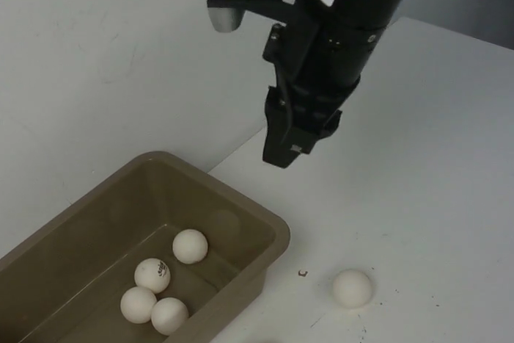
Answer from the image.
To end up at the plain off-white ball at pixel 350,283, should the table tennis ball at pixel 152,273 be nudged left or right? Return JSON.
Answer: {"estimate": "right"}
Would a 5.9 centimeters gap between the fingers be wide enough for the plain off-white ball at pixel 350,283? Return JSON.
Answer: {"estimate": true}
